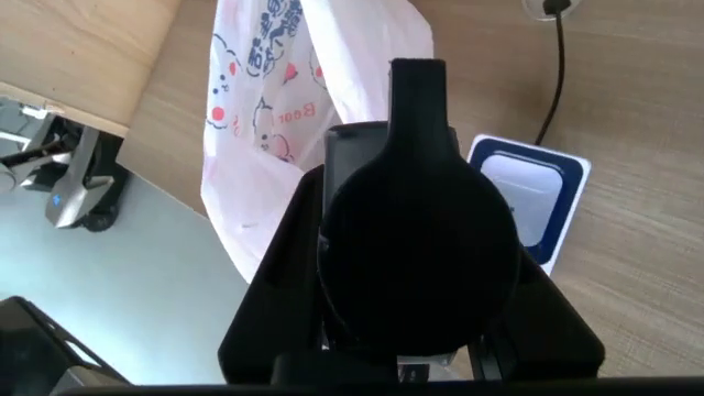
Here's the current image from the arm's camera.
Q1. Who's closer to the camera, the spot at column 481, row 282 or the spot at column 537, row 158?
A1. The spot at column 481, row 282.

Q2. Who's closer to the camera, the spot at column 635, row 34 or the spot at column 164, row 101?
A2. The spot at column 635, row 34.

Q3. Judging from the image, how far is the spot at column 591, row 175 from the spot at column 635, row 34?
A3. 0.143 metres.

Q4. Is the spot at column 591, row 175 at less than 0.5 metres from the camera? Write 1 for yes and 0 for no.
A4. 1

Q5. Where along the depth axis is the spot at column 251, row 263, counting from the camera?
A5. 0.340 metres.

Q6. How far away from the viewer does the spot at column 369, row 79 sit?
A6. 0.316 metres.

